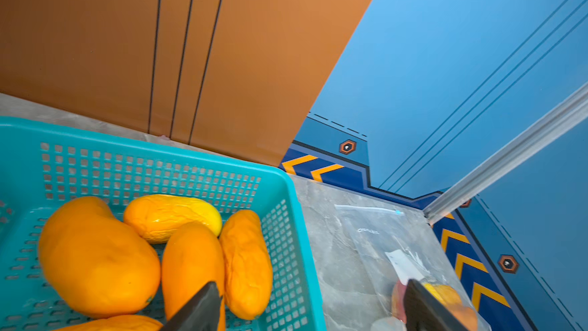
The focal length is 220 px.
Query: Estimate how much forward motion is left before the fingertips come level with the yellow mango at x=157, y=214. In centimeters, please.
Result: The axial distance from the jaws to the yellow mango at x=157, y=214 is 16.9 cm.
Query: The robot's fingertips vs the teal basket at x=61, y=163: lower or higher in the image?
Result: The robot's fingertips are lower in the image.
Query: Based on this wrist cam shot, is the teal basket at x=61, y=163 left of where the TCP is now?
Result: Yes.
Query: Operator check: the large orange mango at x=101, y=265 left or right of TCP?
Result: The side of the gripper that the large orange mango at x=101, y=265 is on is the left.
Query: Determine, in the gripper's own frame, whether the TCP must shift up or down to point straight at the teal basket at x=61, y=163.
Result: To aim directly at the teal basket at x=61, y=163, the end effector must shift, in its own frame, down.
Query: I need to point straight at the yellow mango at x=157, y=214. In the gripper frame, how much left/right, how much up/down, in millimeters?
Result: The alignment correction needed for the yellow mango at x=157, y=214 in the gripper's own frame is 201 mm to the left and 95 mm down.
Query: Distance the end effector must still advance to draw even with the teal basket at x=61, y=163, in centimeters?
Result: The teal basket at x=61, y=163 lies ahead of the gripper tips, along the gripper axis, by 17.0 cm.
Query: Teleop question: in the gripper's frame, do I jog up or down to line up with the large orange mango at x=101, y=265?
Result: To aim directly at the large orange mango at x=101, y=265, the end effector must shift, in its own frame, down.
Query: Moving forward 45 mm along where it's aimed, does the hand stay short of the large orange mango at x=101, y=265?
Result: Yes.
